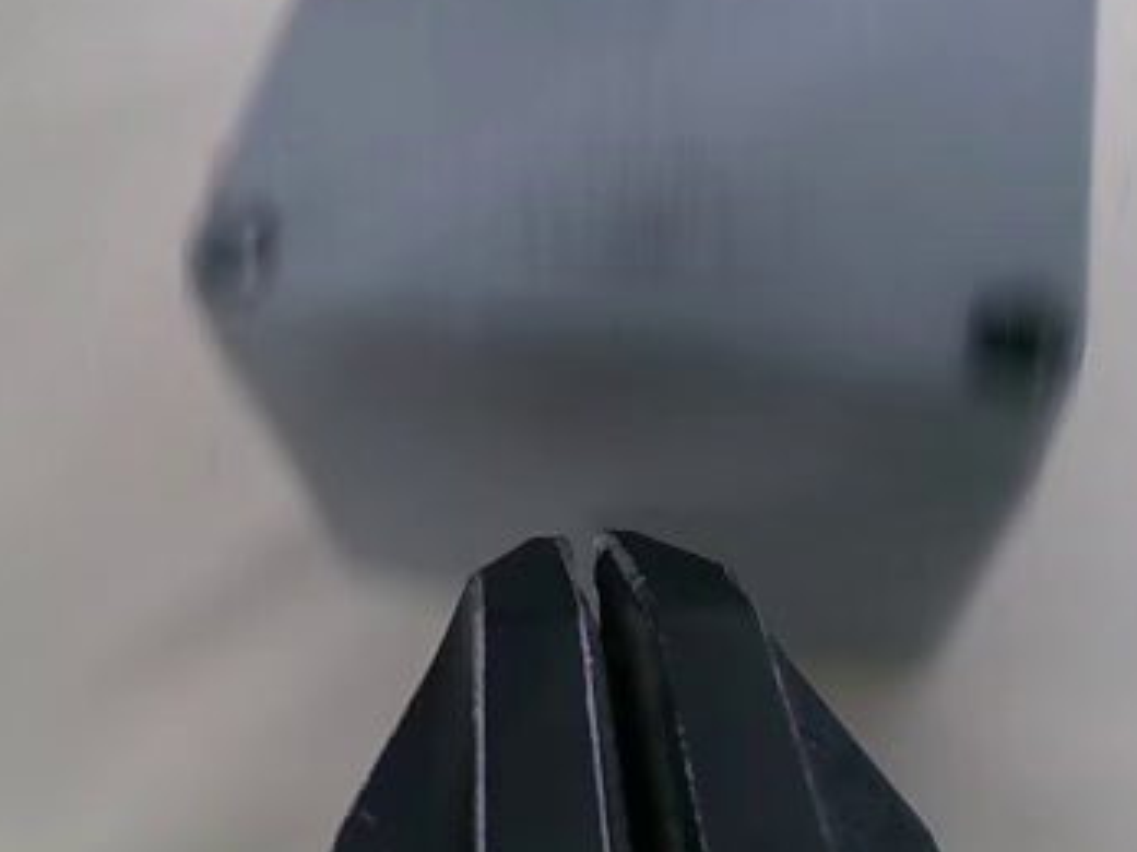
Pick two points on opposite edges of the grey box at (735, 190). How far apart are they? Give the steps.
Physical span ≈ 7.1 cm
Edges: (220, 171), (1085, 203)
Span in pixels = √((1085 - 220)² + (203 - 171)²) = 866 px
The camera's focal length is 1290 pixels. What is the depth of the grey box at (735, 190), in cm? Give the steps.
Depth = focal length × physical span / span in pixels = 1290 × 7.1 / 866 = 10.6 cm
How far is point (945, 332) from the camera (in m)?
0.093
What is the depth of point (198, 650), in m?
0.155
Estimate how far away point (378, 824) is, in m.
0.067
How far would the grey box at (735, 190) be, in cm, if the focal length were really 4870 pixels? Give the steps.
Depth = focal length × physical span / span in pixels = 4870 × 7.1 / 866 = 39.9 cm
